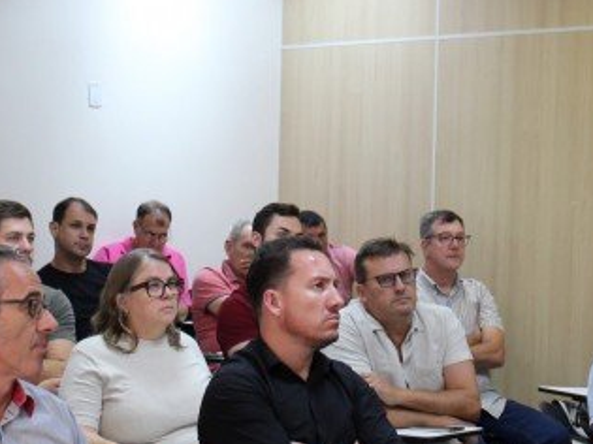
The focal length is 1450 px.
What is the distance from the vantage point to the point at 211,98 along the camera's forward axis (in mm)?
8982

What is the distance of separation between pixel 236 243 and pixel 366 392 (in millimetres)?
3830

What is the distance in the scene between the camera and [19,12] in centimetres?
815

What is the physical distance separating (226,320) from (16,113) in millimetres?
2369

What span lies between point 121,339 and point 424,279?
2.63 metres

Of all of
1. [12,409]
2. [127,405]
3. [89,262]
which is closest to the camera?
[12,409]

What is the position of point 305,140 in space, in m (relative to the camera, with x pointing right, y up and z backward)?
(0.06, 0.52, -9.17)

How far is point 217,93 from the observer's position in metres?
9.01

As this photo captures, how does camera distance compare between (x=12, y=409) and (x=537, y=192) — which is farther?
(x=537, y=192)

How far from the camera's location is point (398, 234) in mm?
8552

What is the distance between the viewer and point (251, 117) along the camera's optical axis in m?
9.21

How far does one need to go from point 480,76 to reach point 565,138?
2.33 feet

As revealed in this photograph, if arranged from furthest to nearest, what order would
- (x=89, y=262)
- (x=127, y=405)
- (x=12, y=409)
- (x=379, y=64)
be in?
(x=379, y=64) > (x=89, y=262) > (x=127, y=405) > (x=12, y=409)

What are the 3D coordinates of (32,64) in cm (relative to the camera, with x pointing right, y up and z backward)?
(-150, 89, -822)

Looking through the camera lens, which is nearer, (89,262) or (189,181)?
(89,262)

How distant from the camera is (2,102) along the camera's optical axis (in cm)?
811

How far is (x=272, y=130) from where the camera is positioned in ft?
30.6

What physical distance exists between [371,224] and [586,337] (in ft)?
5.71

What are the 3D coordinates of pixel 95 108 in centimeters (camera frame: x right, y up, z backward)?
(-118, 67, -845)

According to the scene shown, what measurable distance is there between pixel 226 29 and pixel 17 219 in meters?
3.31

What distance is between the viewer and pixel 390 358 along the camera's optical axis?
5.59 m

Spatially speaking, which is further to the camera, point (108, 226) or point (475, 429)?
point (108, 226)

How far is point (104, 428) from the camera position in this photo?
4.63 meters
